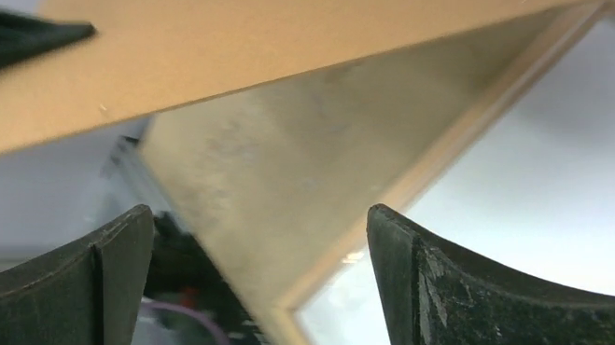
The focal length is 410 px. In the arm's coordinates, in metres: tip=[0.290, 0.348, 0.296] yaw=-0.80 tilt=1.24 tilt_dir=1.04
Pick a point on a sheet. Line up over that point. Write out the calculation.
Sheet: at (281, 23)
Going straight down, the gripper lands at: (454, 245)
Gap right in the image: about -0.030 m
Gap up in the image: about 0.123 m
Image right, in the arm's axes = (cos(yaw), sin(yaw)) = (cos(-0.80), sin(-0.80)) = (0.697, -0.717)
Image up, in the arm's axes = (-sin(yaw), cos(yaw)) = (0.717, 0.697)
Move = gap right * image right + gap up * image up = -0.030 * (0.697, -0.717) + 0.123 * (0.717, 0.697) = (0.067, 0.107) m
Target = tip + move = (0.290, 0.348) + (0.067, 0.107) = (0.357, 0.455) m
Distance to move = sqrt(0.067^2 + 0.107^2) = 0.126 m
Already lined up (within 0.02 m)? 0.126 >= 0.02, so no
